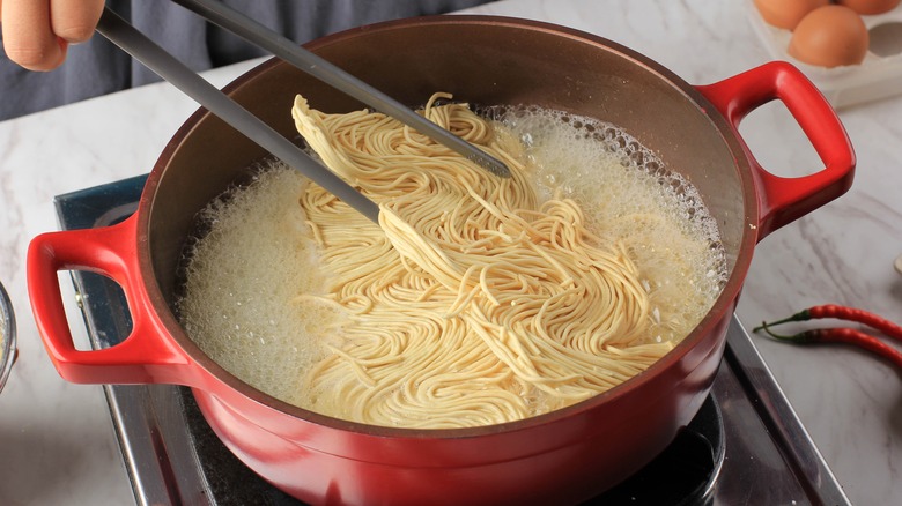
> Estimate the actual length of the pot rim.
Roughly 0.247 meters
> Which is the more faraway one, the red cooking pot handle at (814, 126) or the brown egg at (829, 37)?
The brown egg
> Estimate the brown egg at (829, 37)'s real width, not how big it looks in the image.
Roughly 0.044 meters
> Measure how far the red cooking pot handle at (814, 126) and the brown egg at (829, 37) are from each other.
Roughly 0.211 meters
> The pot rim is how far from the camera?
Roughly 0.581 meters
